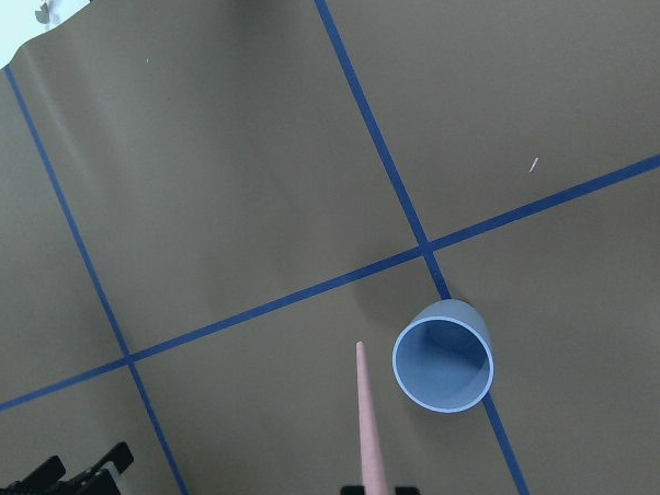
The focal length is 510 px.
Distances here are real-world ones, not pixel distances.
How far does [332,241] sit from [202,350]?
217 millimetres

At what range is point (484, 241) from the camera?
1.571 feet

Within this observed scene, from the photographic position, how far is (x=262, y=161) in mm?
542

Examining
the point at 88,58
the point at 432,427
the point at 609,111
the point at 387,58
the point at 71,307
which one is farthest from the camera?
the point at 71,307

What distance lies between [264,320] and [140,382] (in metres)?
0.203

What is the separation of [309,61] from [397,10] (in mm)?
98

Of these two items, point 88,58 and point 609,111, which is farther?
point 88,58

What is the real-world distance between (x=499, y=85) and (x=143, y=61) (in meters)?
0.388

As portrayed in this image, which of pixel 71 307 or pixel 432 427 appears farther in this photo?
pixel 71 307

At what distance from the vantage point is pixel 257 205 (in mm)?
553

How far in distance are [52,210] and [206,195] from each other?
0.231m

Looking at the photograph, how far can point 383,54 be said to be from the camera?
48.3cm

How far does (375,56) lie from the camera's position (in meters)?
0.485

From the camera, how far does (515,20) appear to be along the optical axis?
0.439m

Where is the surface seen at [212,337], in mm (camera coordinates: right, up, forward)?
(-139, -106, 600)

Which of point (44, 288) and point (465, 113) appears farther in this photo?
point (44, 288)

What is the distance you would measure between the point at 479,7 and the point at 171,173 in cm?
36.7

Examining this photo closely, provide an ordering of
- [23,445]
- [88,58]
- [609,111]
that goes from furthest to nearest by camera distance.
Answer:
1. [23,445]
2. [88,58]
3. [609,111]

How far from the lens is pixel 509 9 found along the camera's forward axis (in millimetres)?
439

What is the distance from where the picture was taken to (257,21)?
51.9cm

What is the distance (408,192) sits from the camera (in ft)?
1.626

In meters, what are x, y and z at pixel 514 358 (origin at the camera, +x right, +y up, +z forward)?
(0.178, -0.107, 0.486)

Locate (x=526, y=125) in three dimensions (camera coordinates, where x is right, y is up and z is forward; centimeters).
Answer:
(17.6, 11.0, 45.0)
